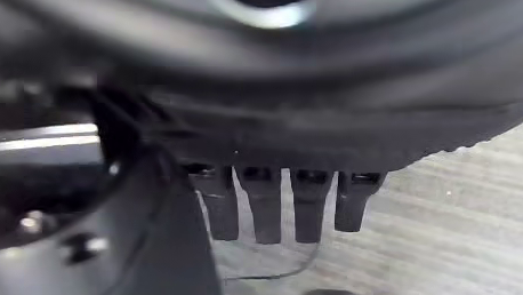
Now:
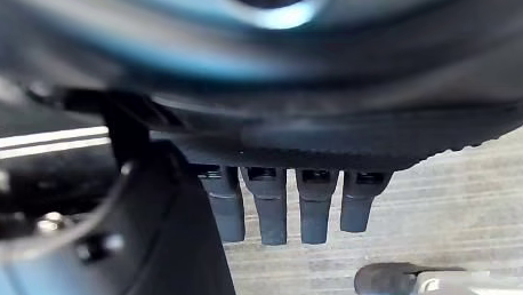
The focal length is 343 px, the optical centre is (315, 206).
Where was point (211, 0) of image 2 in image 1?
moved
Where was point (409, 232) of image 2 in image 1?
out of view
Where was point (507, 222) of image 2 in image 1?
out of view
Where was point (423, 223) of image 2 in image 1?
out of view
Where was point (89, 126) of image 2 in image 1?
moved
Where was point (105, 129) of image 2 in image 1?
moved
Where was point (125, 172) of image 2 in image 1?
on the gripper
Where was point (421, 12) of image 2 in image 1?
on the gripper
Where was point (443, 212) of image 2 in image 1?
out of view
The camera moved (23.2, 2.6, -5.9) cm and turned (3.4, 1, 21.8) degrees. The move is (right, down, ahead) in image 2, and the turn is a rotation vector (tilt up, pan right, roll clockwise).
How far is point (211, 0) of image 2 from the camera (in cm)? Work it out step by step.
In image 1: it moved, so can't triangulate
Estimated depth ≈ 4.2 cm
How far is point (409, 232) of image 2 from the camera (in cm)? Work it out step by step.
In image 1: out of view, so can't triangulate
Estimated depth ≈ 63.9 cm
